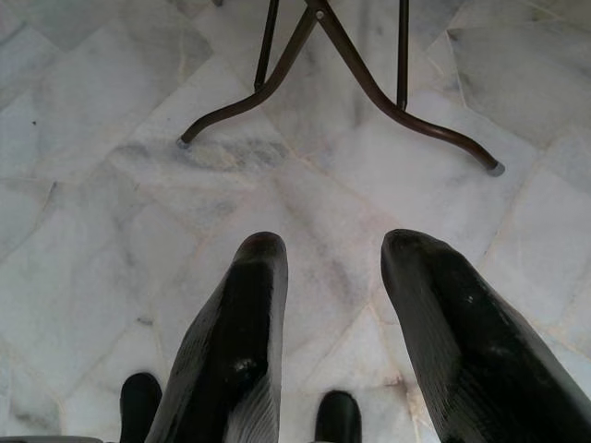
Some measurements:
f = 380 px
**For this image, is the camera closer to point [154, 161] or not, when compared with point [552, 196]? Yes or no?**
No.

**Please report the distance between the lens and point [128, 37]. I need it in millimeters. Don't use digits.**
Nine hundred thirty-nine millimetres.

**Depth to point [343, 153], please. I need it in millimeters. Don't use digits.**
Seven hundred fifty-seven millimetres.

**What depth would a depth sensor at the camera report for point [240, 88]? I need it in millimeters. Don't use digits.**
Eight hundred forty-six millimetres.

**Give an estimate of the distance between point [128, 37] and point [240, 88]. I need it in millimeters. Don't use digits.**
Three hundred fifty-two millimetres.

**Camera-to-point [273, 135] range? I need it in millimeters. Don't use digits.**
Seven hundred ninety-one millimetres.

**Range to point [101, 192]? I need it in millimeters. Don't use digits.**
Eight hundred one millimetres.

